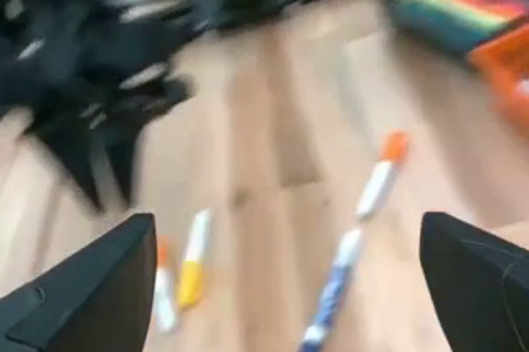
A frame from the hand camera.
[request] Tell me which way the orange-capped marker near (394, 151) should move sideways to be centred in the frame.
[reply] left
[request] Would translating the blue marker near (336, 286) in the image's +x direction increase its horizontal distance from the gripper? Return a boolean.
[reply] true
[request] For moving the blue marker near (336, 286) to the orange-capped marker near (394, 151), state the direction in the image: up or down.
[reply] up
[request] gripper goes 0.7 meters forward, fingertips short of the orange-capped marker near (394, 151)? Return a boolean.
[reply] false
